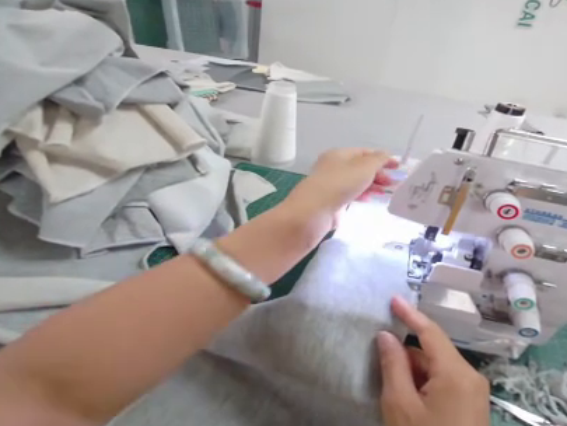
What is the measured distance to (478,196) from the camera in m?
0.315

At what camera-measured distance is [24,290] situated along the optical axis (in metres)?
0.446

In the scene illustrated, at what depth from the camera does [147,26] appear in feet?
8.464

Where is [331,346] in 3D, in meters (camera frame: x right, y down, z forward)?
(0.035, 0.123, 0.316)

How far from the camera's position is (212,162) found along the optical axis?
584 millimetres

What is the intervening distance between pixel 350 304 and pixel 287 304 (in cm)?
4.7

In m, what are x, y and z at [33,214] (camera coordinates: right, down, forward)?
(-0.248, -0.001, 0.494)

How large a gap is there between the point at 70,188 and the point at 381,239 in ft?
1.018

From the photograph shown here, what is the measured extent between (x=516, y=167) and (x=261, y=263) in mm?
207

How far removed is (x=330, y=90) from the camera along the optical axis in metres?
1.151

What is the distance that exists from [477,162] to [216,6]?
118.43 inches

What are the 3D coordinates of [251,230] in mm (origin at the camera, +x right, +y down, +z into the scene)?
(-20, 16, 311)

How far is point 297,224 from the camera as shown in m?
0.310

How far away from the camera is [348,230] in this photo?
0.414 m

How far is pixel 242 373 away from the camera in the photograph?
39.0cm

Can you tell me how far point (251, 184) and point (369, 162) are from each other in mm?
317

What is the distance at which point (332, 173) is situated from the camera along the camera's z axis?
32.3 cm
